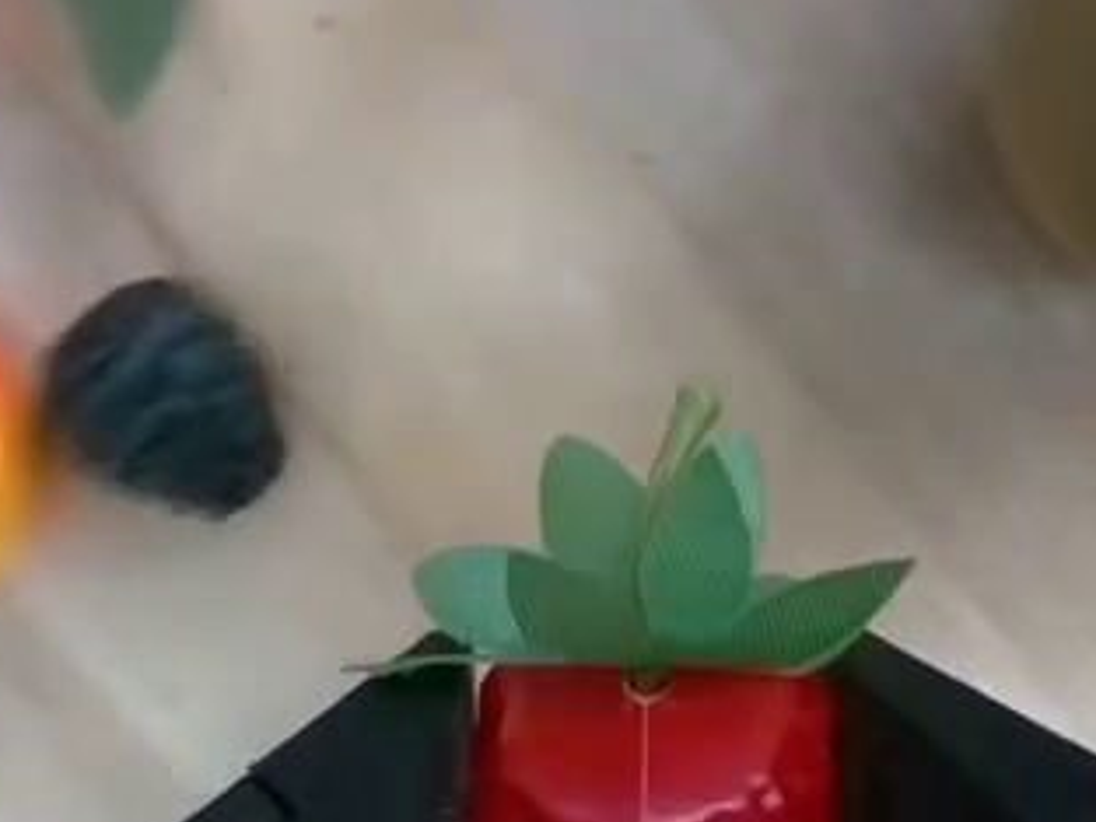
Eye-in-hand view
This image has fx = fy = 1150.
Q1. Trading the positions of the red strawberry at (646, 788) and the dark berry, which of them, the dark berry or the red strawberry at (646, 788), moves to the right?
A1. the dark berry

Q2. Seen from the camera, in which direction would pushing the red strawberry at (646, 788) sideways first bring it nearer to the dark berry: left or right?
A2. left

